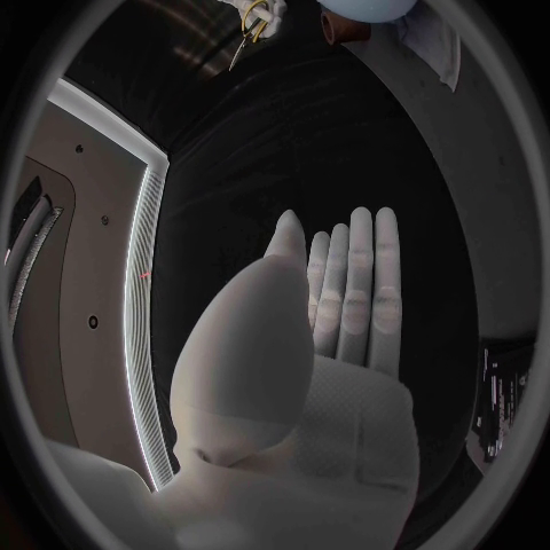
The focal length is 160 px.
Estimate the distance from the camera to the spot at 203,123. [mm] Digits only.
1038
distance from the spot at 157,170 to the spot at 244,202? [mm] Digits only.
1227
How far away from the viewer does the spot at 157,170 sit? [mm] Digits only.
1142
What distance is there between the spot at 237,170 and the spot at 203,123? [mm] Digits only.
770
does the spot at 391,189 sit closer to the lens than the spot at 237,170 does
yes
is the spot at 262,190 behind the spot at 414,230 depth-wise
yes
